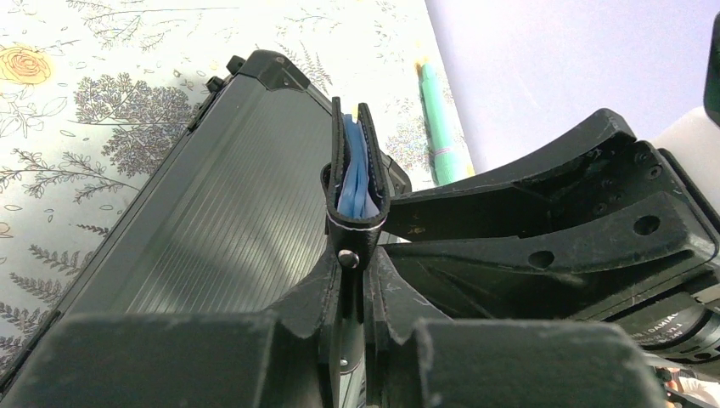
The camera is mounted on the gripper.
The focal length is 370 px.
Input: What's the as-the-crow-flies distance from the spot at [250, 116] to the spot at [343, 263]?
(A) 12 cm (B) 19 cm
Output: B
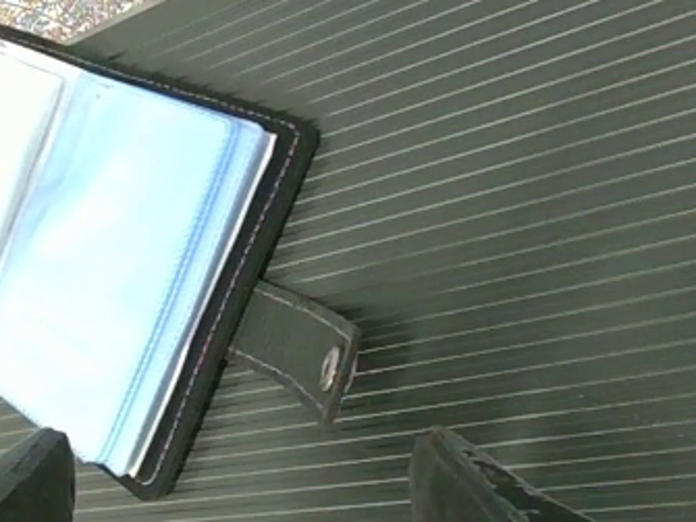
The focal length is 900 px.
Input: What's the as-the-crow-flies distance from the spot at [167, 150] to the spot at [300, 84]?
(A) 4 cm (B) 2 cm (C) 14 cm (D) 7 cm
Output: A
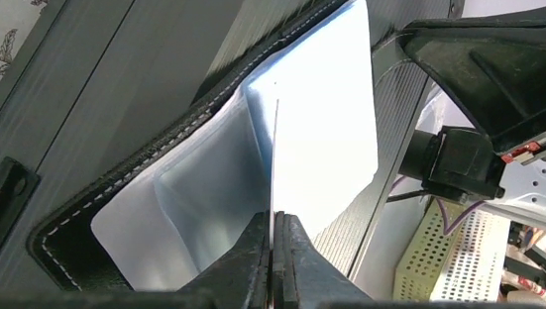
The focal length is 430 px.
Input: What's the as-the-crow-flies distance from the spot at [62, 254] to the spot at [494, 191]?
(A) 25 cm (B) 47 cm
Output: B
